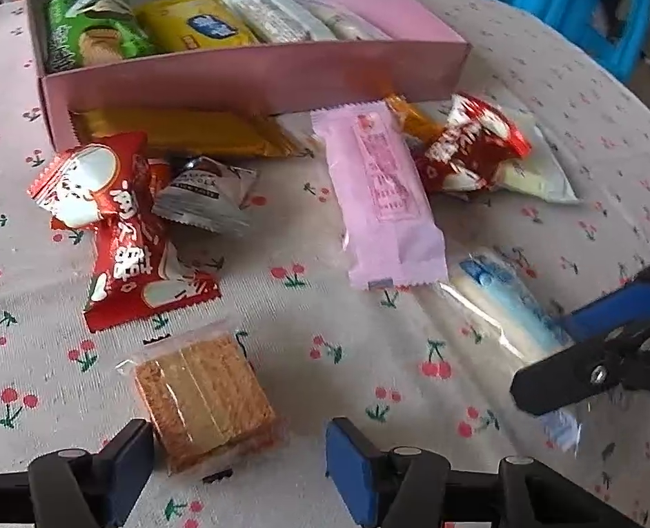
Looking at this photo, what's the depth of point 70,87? around 0.198 m
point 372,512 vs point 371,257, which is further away point 371,257
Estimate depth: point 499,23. around 0.470 m
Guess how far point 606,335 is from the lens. around 0.144 m
